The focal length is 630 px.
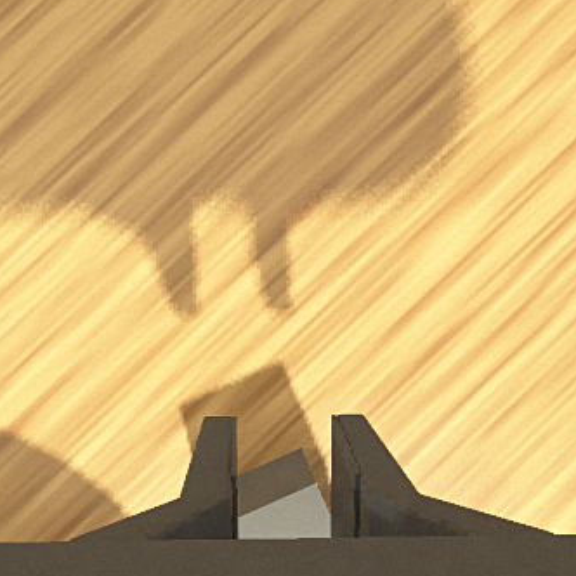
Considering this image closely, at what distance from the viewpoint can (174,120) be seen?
0.16 m

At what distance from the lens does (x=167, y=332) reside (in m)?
0.16

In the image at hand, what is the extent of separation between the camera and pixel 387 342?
168 mm

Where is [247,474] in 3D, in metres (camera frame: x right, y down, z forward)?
(-0.011, 0.048, 0.163)

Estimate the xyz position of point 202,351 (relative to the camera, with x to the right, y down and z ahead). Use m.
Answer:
(-0.023, 0.017, 0.163)

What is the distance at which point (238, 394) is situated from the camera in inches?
6.47

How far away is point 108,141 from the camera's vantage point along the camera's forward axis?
0.16 m

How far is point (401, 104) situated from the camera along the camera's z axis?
0.17 meters

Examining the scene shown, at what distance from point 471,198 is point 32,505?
0.14 metres

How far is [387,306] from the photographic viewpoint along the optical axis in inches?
6.61

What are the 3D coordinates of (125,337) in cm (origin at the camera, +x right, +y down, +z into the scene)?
(-4.2, 1.3, 16.1)

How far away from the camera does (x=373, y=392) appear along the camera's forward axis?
0.17m

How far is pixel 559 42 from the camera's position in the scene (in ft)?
0.56
